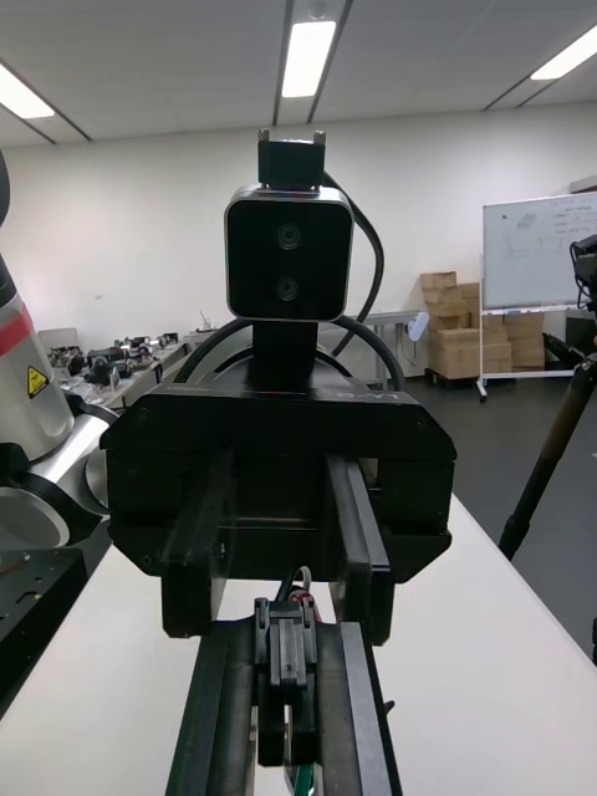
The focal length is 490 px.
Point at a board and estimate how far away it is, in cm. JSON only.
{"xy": [529, 253], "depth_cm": 399.9}
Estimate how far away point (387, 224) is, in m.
4.80
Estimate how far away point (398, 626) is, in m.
0.68
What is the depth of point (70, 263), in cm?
488.6
